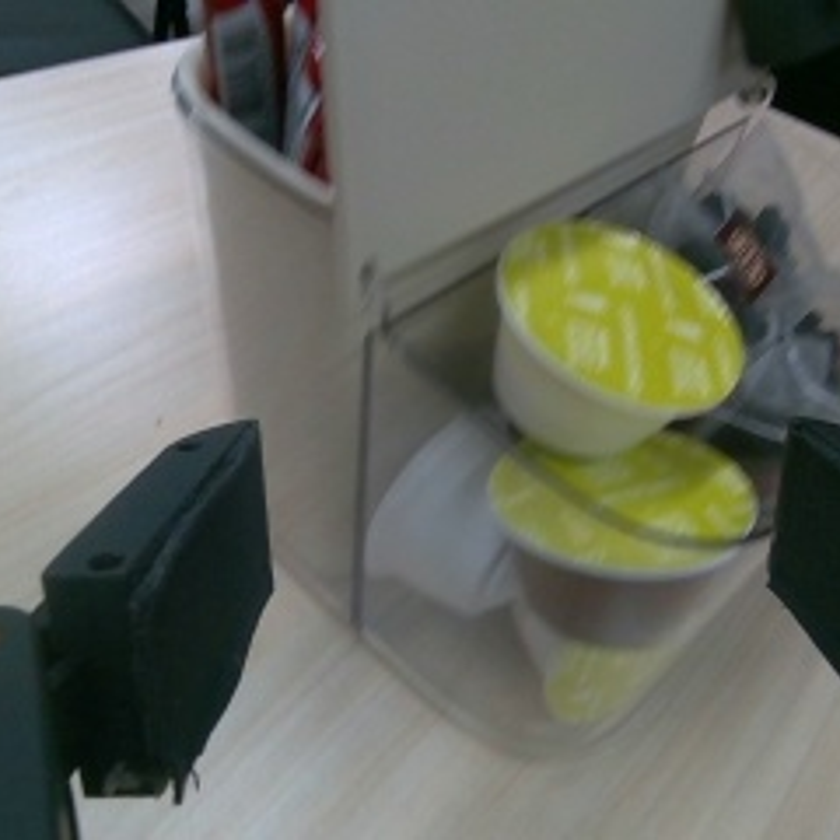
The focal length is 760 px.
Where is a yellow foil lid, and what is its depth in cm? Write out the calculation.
Location: (610, 306)
Edges: (511, 246), (733, 385)
Size in the image = sqrt((733 - 511)^2 + (385 - 246)^2) = 262 px
Real size: about 5.4 cm
Distance = focal length * real size / size in the image = 760 * 5.4 / 262 = 15.7 cm
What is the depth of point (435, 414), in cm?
15.9
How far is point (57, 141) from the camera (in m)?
0.378
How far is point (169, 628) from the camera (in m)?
0.069
